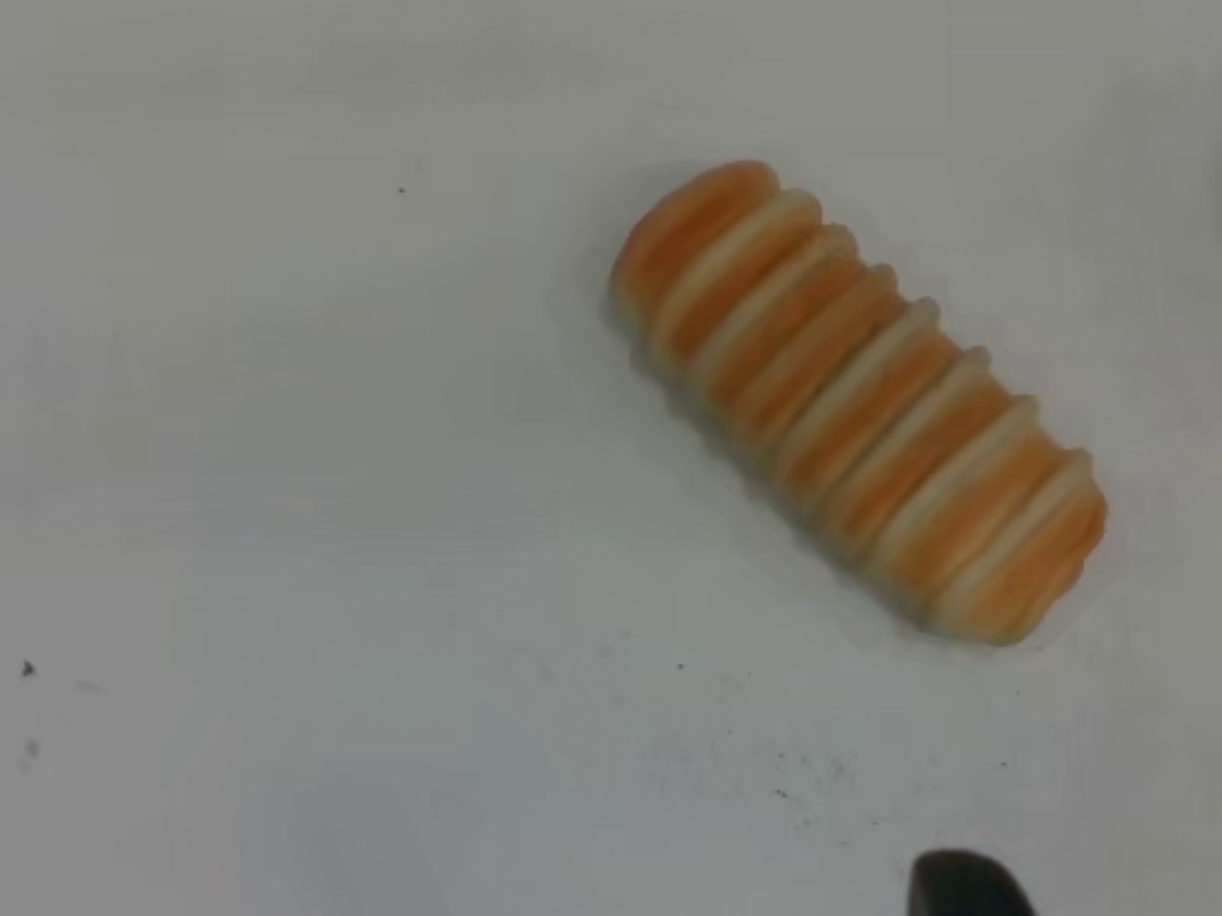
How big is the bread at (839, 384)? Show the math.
Physical span: about 13.0 cm
Edge pixels: (654, 209), (1059, 593)
Span in the image = sqrt((1059 - 654)^2 + (593 - 209)^2) = 558 px
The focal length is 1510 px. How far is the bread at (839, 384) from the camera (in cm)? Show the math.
Depth = focal length * physical span / span in the image = 1510 * 13.0 / 558 = 35.2 cm
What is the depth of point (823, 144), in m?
0.418
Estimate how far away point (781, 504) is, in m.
0.381
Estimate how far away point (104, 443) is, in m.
0.368
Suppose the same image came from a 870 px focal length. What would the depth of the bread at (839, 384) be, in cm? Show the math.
Depth = focal length * physical span / span in the image = 870 * 13.0 / 558 = 20.3 cm
